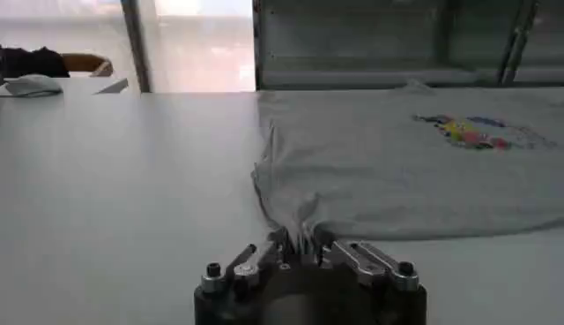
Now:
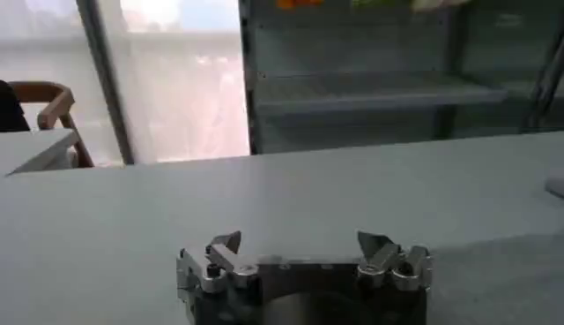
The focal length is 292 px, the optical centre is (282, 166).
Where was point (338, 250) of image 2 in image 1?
[291, 124]
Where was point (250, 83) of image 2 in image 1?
[259, 59]
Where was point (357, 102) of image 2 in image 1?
[347, 78]
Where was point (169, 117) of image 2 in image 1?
[190, 91]
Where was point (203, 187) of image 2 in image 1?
[217, 102]
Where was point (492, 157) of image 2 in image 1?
[414, 98]
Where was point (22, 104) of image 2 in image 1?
[70, 73]
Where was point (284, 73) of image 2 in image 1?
[290, 55]
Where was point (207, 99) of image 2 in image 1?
[223, 76]
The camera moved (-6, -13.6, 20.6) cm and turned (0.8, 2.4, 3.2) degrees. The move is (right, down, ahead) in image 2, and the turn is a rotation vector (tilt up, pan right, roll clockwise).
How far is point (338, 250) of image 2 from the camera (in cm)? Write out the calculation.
In image 1: (291, 124)
Lens distortion: small
Without the rotation = (291, 124) rotated by (-0.8, -2.4, -3.2) degrees = (277, 128)
Parallax in y = 128 - 250 = -122 px
Pixels from centre = 128 - 166 = -38 px
Depth = (focal length × move down - pixels from centre × move ahead) / parallax = (292 × (-13.6) - (-38) × 20.6) / (-122) = (-3971.2 - (-782.8)) / (-122) = -3188.4 / (-122) = 26.1 cm
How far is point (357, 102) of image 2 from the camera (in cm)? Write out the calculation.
In image 1: (347, 78)
Lens distortion: small
Without the rotation = (347, 78) rotated by (-0.8, -2.4, -3.2) degrees = (329, 80)
Parallax in x = 329 - 357 = -28 px
Pixels from centre = 329 - 282 = 47 px
Depth = (focal length × move right - pixels from centre × move ahead) / parallax = (292 × (-6) - 47 × 20.6) / (-28) = (-1752 - 968.2) / (-28) = -2720.2 / (-28) = 97.1 cm
